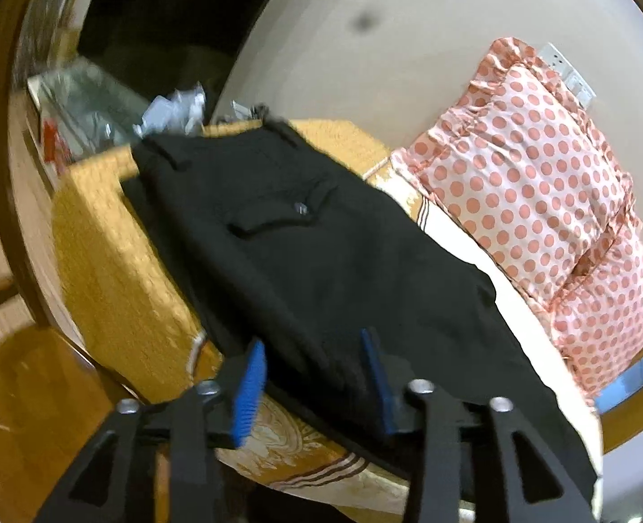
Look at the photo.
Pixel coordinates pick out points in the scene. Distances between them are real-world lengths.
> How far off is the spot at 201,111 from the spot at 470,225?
The distance is about 66.1 cm.
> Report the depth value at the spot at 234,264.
The depth is 12.4 cm.
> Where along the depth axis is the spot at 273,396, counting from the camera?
Looks like 11.9 cm.
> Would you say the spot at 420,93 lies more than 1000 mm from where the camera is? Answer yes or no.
No.
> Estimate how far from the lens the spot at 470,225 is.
Roughly 48.3 cm.
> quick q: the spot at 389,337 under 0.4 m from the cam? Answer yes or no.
Yes.
